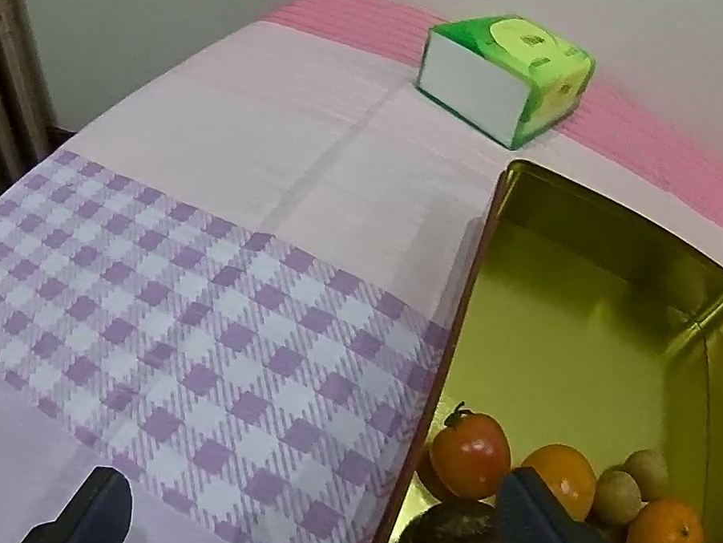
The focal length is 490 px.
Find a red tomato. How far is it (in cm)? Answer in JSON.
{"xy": [470, 447], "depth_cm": 17.6}
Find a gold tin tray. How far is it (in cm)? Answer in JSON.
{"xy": [595, 335], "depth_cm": 24.0}
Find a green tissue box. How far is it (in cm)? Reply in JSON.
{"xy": [510, 78], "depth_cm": 28.8}
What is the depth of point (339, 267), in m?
0.25
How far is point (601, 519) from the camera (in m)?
0.18
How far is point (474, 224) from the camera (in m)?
0.28
